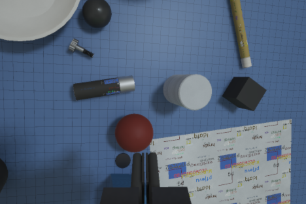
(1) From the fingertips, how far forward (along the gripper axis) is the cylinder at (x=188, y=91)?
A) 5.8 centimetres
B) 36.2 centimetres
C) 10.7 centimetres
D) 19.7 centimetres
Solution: C
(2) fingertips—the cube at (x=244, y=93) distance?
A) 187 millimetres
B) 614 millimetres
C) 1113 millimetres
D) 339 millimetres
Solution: A
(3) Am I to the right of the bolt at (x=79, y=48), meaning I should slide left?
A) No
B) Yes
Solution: B
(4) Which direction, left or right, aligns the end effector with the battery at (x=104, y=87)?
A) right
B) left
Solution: B
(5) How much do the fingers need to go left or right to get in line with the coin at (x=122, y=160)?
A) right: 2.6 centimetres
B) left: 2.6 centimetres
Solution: B
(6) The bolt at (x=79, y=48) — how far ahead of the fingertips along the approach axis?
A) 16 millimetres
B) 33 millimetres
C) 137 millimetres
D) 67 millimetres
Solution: C
